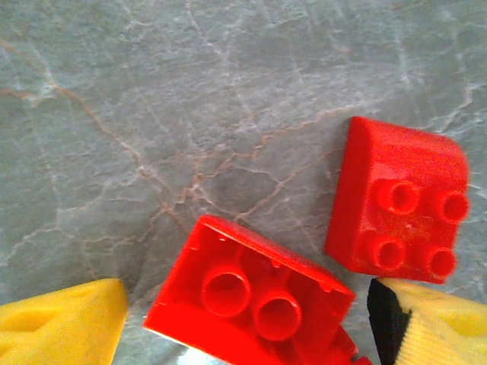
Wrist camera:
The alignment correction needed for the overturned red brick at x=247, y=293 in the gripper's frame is 0.1 centimetres right and 1.2 centimetres up.
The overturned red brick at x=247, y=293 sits 7.8 centimetres from the camera.
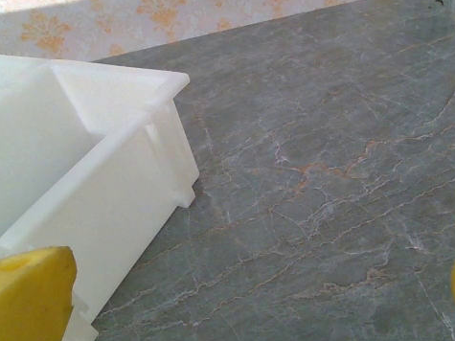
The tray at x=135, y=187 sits 19.7 centimetres from the camera.
